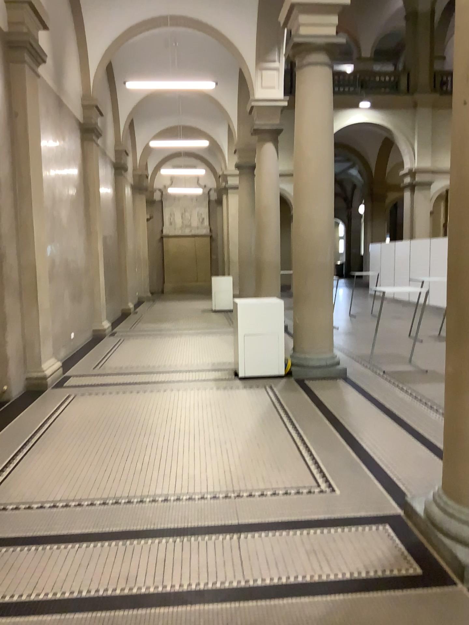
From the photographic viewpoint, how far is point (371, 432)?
4.46 m

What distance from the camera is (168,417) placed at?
4961 mm

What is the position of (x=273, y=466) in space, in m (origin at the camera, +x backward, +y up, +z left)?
(-3.83, -1.18, -0.30)

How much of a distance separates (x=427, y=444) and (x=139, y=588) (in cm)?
266

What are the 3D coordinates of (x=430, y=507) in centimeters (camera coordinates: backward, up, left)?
(-283, -110, -107)

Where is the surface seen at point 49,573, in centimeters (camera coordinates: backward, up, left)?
(-259, -134, 92)

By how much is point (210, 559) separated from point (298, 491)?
93 centimetres

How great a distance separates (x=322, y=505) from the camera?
323 cm

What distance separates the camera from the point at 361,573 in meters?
2.52

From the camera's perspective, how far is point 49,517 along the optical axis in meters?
3.16

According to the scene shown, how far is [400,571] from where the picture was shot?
8.28 ft

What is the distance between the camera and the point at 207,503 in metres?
3.29

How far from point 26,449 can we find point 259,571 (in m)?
2.44

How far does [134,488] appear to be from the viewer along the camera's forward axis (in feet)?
11.6

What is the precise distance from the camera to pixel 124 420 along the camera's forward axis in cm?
489
